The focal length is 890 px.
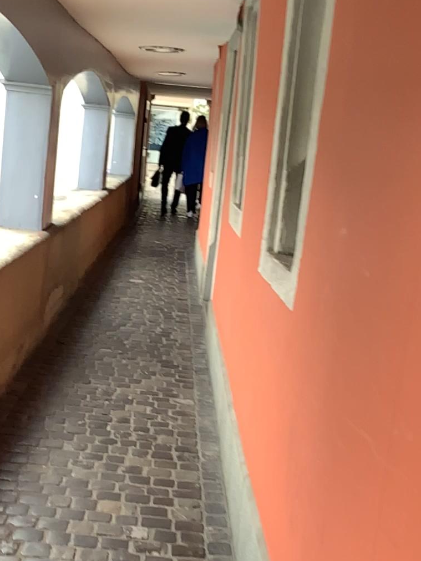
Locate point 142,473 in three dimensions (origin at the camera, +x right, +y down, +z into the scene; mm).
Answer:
(-269, 768, 3475)

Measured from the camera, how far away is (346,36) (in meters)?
1.81

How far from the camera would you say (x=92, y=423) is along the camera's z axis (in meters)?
3.98

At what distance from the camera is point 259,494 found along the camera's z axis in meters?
2.35

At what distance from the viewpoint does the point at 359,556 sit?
1395mm

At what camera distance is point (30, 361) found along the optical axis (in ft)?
15.9

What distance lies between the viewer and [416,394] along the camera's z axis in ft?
3.94

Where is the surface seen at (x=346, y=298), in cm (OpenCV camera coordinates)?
(25, 4, 169)

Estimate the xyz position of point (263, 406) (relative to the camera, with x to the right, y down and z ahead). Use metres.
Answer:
(0.15, 0.36, 2.52)

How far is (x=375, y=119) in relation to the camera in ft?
5.29

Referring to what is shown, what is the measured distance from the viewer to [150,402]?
4367mm

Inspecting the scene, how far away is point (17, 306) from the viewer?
4649 millimetres
